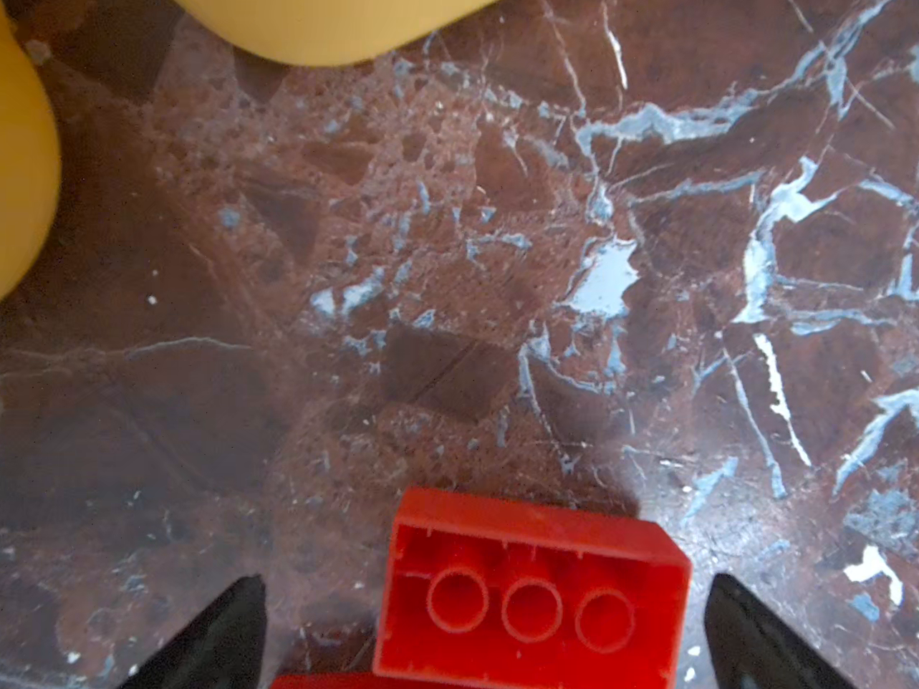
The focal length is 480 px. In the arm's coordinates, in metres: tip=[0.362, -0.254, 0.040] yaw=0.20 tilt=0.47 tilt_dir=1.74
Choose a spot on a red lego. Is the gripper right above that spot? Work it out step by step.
Red lego: pixel (538, 599)
Where the gripper would land: (480, 581)
Error right in the picture ≈ 0.013 m
Error up in the picture ≈ -0.006 m
Picture right, in the arm's axes = (cos(yaw), sin(yaw)) = (cos(0.20), sin(0.20)) = (0.980, 0.199)
Picture up, in the arm's axes = (-sin(yaw), cos(yaw)) = (-0.199, 0.980)
Move = error right × picture right + error up × picture up = 0.013 × (0.980, 0.199) + (-0.006) × (-0.199, 0.980) = (0.014, -0.003) m
Goal = tip + move = (0.362, -0.254) + (0.014, -0.003) = (0.376, -0.257) m
Length of the move = √(0.014² + (-0.003)²) = 0.014 m
Lined up (within 0.02 m)? 0.014 < 0.02, so yes
